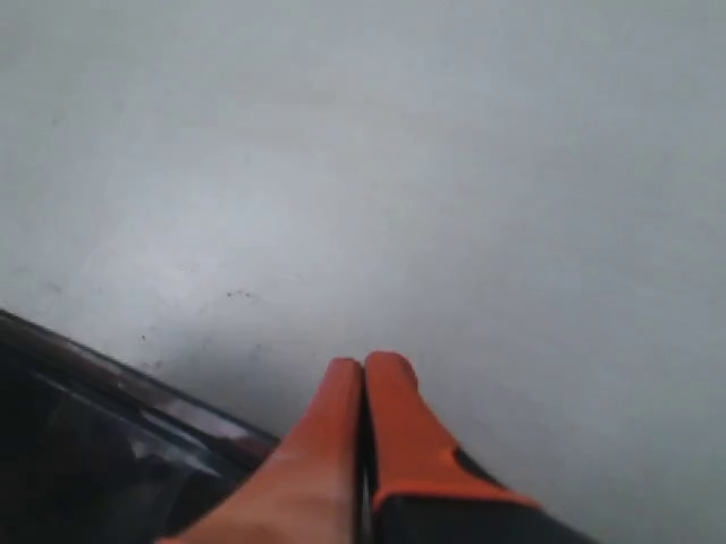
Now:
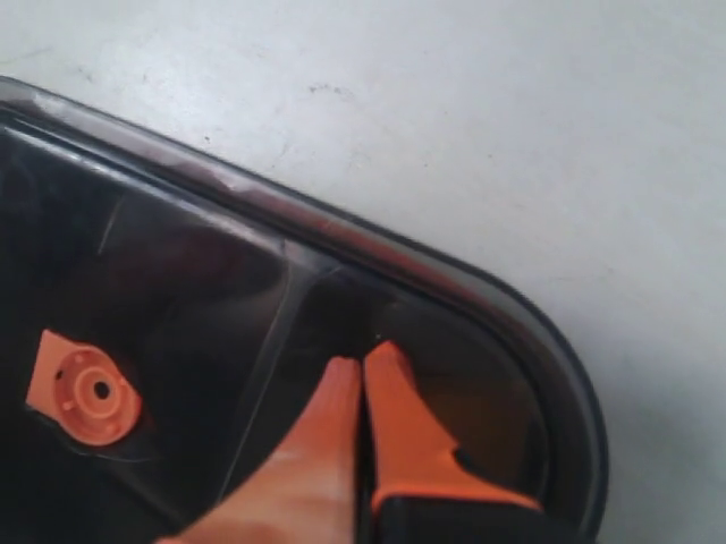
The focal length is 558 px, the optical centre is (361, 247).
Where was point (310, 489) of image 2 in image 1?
on the gripper
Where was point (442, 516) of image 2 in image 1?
on the gripper
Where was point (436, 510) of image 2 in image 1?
on the gripper
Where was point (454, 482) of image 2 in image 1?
on the gripper
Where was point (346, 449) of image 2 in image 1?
on the gripper
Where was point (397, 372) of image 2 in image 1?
on the gripper
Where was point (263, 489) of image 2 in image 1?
on the gripper
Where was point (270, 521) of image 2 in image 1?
on the gripper
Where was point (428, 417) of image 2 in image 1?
on the gripper
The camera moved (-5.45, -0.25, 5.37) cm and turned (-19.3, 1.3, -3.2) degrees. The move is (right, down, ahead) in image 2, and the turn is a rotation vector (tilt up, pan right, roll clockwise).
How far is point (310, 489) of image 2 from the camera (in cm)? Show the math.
Same point in image 1: it moves with the camera, so can't triangulate
Depth by eye: about 7.1 cm
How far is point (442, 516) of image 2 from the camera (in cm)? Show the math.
Same point in image 1: it moves with the camera, so can't triangulate
Depth by eye: about 6.3 cm
